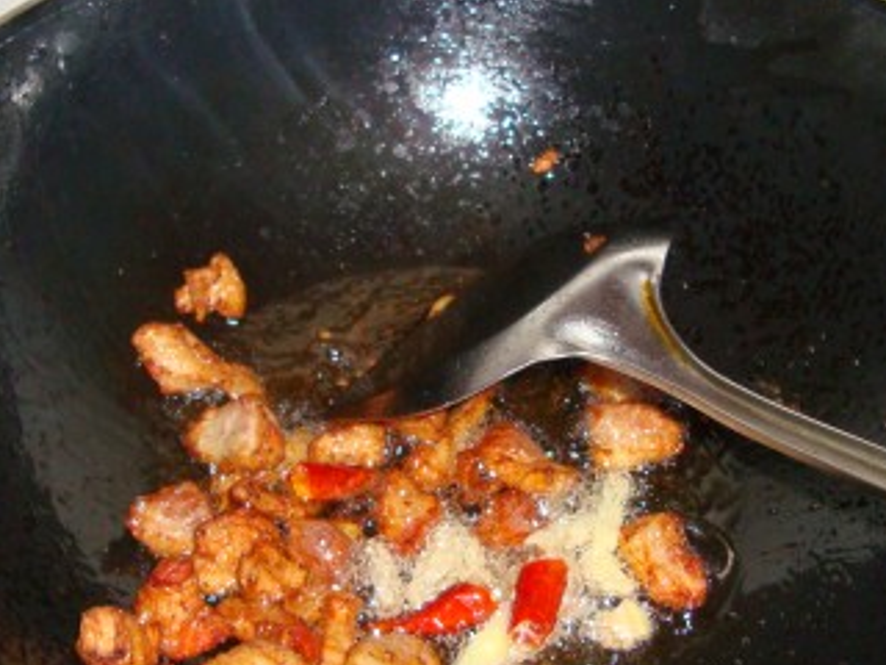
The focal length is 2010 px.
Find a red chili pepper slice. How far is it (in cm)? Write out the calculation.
Pixel: (447, 613)
Opposite edges: (377, 630), (494, 599)
Span in pixels = √((494 - 377)² + (630 - 599)²) = 121 px
Actual span ≈ 3.2 cm
Depth = focal length × actual span / span in pixels = 2010 × 3.2 / 121 = 53.2 cm
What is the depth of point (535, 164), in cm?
59.0
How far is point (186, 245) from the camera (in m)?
0.574
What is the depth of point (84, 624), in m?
0.492
